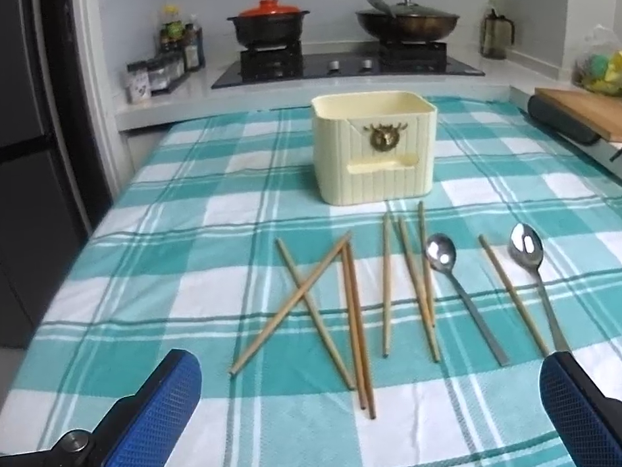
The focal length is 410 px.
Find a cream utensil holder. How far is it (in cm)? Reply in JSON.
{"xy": [372, 142], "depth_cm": 50.9}
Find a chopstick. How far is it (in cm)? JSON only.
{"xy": [318, 270], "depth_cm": 42.4}
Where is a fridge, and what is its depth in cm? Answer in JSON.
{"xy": [25, 169], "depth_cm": 79.6}
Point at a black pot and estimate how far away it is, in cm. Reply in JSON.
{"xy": [266, 29], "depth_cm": 101.9}
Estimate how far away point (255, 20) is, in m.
1.00
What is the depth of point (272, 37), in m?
1.04
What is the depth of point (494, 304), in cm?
38.9
